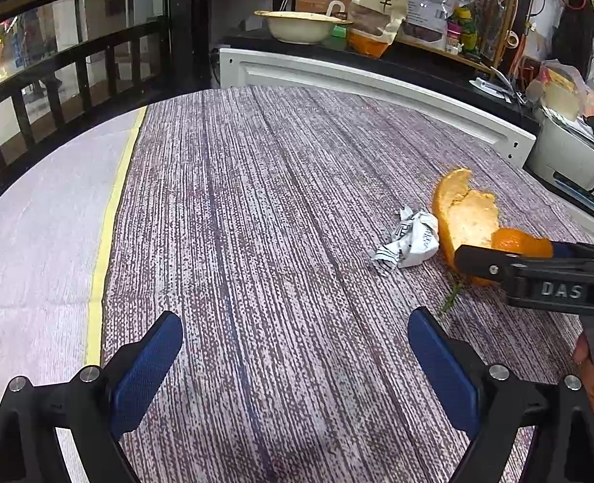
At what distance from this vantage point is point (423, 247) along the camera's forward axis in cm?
18.9

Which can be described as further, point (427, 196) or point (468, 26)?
point (468, 26)

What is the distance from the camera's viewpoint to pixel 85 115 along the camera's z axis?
84.2 cm

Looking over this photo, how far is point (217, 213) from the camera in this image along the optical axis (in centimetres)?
23.0

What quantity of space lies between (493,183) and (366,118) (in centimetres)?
19.2

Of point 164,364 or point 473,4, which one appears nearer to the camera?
point 164,364

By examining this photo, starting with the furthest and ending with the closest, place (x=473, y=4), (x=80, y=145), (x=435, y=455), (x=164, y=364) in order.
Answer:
(x=473, y=4), (x=80, y=145), (x=435, y=455), (x=164, y=364)

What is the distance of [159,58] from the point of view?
1048mm

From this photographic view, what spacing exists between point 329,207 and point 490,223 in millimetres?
133

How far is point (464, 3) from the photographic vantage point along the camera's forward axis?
0.516m

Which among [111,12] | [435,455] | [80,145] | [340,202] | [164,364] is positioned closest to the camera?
[164,364]

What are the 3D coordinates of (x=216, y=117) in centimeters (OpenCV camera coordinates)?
(-10.3, -15.8, 34.7)

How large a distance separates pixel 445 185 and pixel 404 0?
0.526 meters

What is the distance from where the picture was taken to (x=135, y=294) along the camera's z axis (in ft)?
0.570

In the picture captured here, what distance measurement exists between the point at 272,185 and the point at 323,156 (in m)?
0.074

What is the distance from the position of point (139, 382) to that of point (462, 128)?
0.675 meters

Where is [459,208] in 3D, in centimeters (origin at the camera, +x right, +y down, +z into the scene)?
(12.2, -2.4, 19.9)

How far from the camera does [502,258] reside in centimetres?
13.7

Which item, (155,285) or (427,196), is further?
(427,196)

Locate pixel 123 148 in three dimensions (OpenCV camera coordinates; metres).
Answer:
(-0.199, -0.105, 0.288)

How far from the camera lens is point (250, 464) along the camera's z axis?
0.380 ft

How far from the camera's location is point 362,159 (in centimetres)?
30.2

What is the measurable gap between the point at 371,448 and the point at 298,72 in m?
0.690
